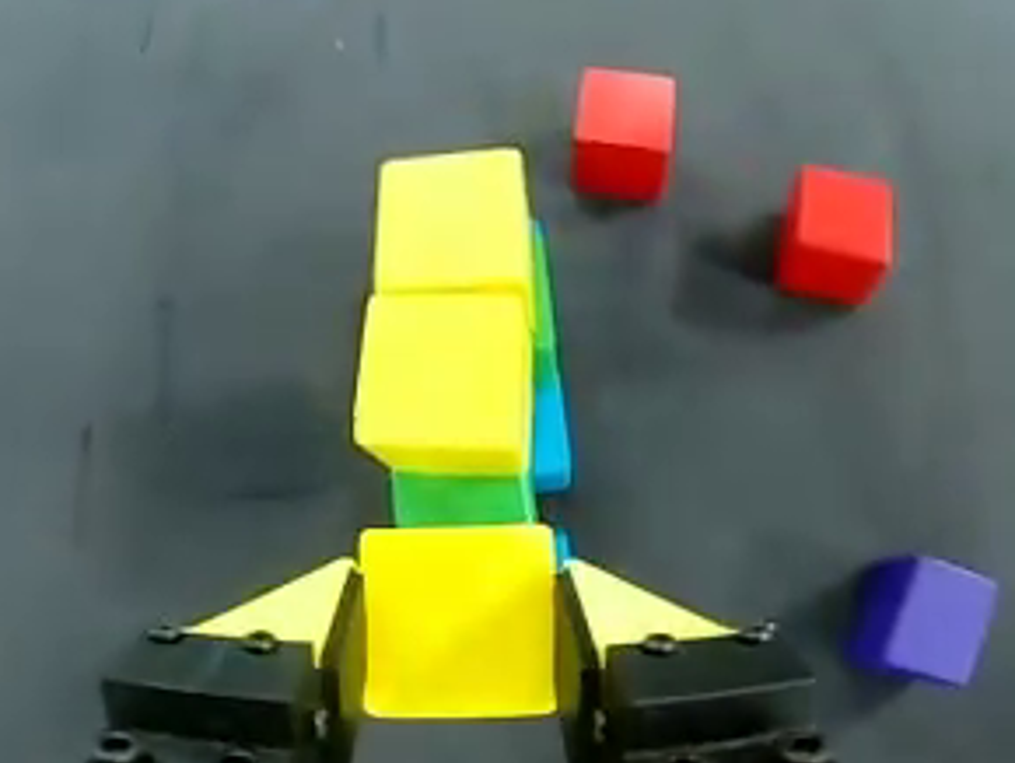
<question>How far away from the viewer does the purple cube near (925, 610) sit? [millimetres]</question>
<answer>roughly 151 millimetres</answer>
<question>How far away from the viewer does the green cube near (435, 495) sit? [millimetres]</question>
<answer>roughly 153 millimetres</answer>
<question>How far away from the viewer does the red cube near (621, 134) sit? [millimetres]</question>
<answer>roughly 222 millimetres</answer>
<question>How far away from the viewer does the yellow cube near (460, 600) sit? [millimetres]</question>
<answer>roughly 106 millimetres</answer>
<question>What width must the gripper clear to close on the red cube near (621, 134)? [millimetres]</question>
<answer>roughly 32 millimetres</answer>
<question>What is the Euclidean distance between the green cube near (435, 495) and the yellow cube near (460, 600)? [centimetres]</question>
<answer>roughly 4.8 centimetres</answer>
